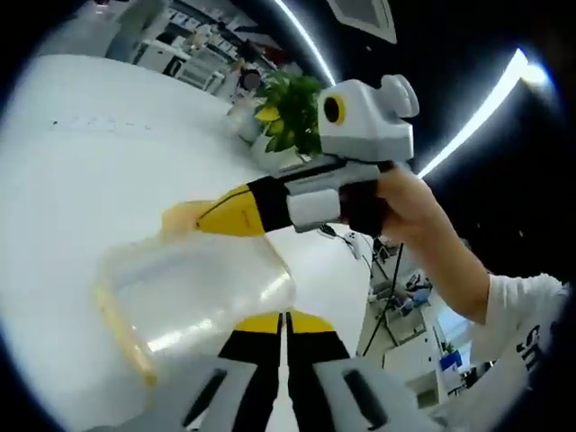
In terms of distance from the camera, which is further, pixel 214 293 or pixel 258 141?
pixel 258 141

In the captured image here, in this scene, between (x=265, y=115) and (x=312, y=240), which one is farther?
(x=312, y=240)

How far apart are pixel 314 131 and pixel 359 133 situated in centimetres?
42.4

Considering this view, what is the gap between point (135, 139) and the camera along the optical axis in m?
0.227

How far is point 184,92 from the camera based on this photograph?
1.740 ft

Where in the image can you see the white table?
(99, 162)

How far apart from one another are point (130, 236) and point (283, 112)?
460 millimetres

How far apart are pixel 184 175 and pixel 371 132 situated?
293 millimetres

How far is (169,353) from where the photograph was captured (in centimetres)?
11.6

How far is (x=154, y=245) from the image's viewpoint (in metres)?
0.176

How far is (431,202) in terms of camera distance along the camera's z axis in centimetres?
12.7

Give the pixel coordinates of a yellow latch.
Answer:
(123, 335)

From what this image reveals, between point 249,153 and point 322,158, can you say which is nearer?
point 322,158

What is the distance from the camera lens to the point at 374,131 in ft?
0.348

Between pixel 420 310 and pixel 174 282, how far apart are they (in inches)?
167.73

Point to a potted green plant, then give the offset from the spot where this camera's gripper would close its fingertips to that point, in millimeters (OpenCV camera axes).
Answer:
(290, 112), offset (14, -349, 331)

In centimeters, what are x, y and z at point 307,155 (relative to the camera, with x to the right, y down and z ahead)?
(6.7, -21.2, 56.7)

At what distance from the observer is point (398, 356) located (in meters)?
2.021

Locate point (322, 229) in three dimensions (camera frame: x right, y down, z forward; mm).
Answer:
(120, 20, 617)

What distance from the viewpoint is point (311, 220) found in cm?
11.1

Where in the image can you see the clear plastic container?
(193, 292)
